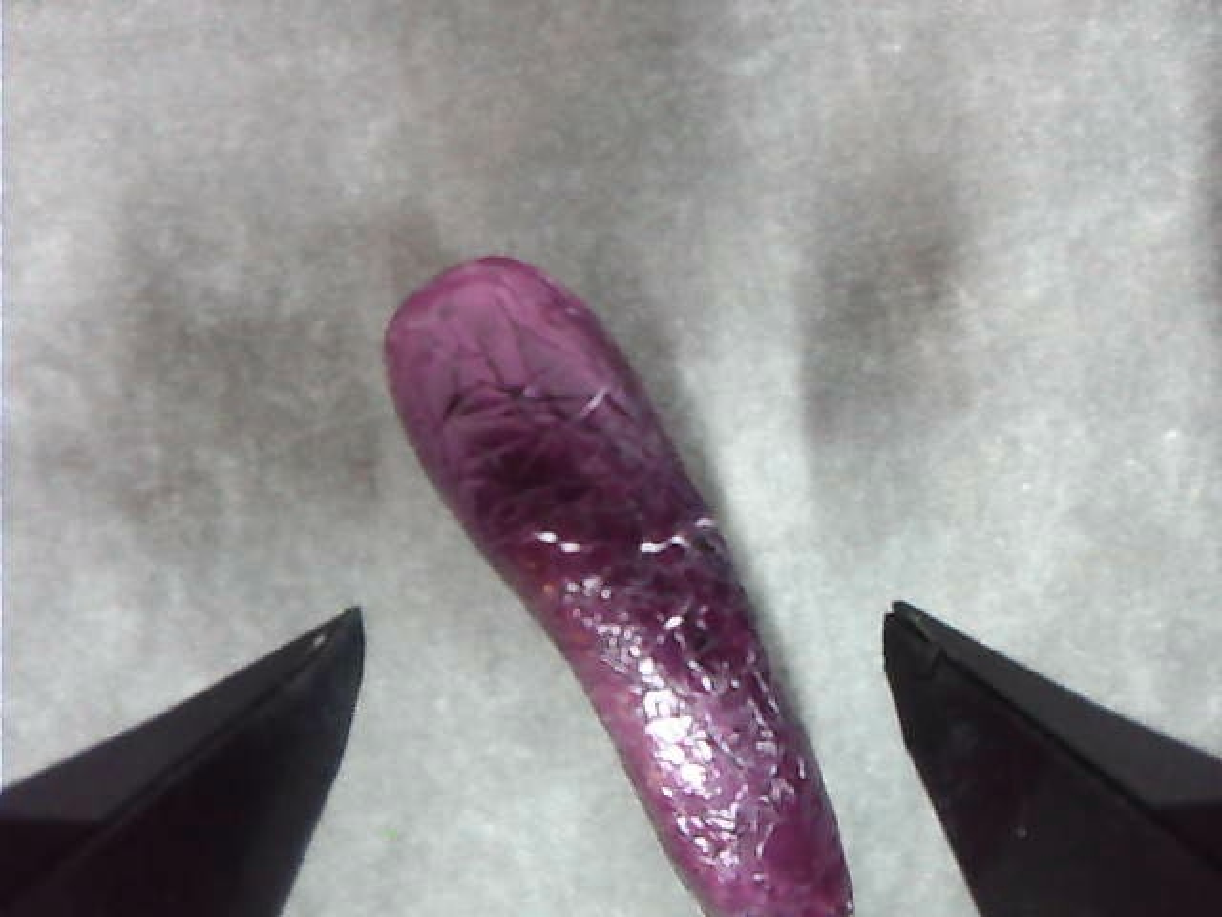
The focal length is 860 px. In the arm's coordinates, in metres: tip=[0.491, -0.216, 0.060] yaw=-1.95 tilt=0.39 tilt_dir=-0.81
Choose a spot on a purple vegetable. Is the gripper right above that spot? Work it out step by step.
Purple vegetable: at (602, 575)
Spot straight below the gripper: (615, 623)
Offset right in the image ≈ -0.002 m
Offset up in the image ≈ 0.008 m
Image right, in the arm's axes = (cos(yaw), sin(yaw)) = (cos(-1.95), sin(-1.95)) = (-0.370, -0.929)
Image up, in the arm's axes = (-sin(yaw), cos(yaw)) = (0.929, -0.370)
Move = offset right × image right + offset up × image up = -0.002 × (-0.370, -0.929) + 0.008 × (0.929, -0.370) = (0.008, -0.001) m
Goal = tip + move = (0.491, -0.216) + (0.008, -0.001) = (0.499, -0.217) m
Distance to move = √(0.008² + (-0.001)²) = 0.008 m
Lined up (within 0.02 m)? 0.008 < 0.02, so yes
